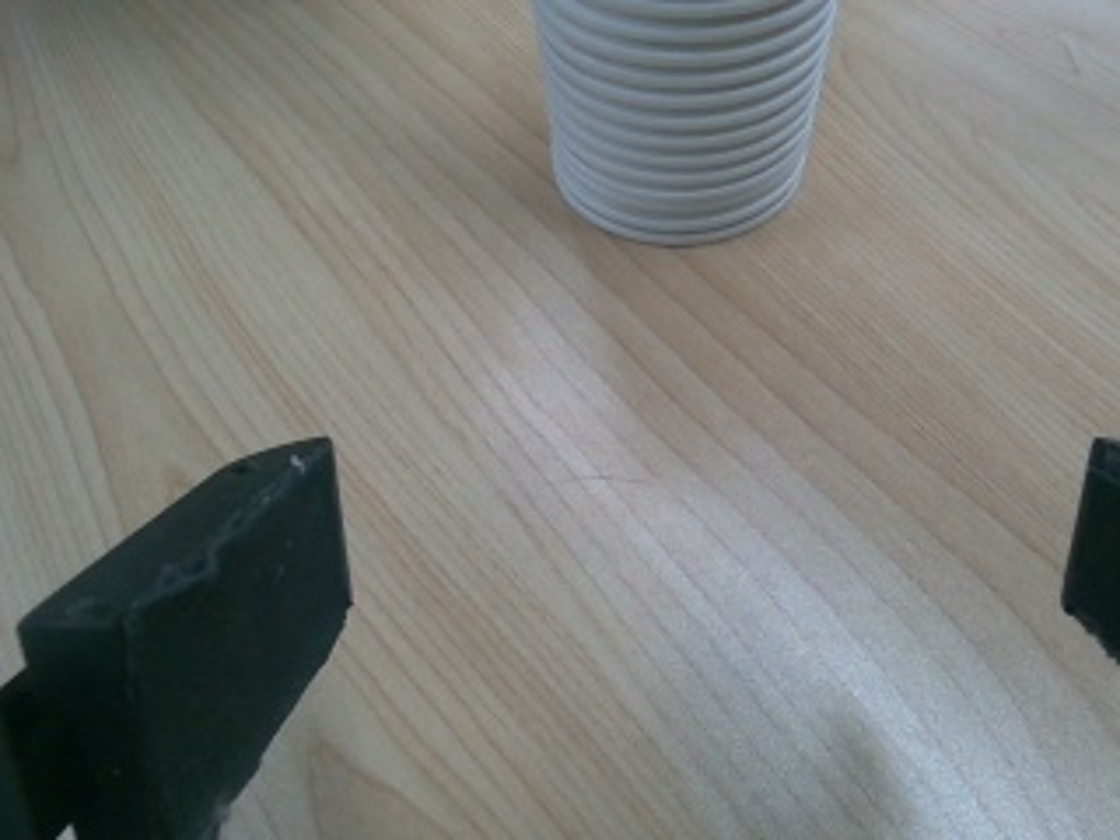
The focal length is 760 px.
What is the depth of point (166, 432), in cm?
17.8
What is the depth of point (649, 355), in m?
0.186
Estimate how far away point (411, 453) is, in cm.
17.3
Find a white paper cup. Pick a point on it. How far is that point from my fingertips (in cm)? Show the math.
Where the fingertips would meet: pixel (695, 477), depth ≈ 11.2 cm
White paper cup: pixel (680, 78), depth ≈ 16.4 cm
Forward = object depth - fingertip depth = 16.4 - 11.2 = 5.2 cm
Right of the fingertips ≈ 0.1 cm
Down from the fingertips ≈ -8.2 cm
Total distance = √(forward² + right² + down²) = √(5.2² + 0.1² + (-8.2)²) = 9.7 cm
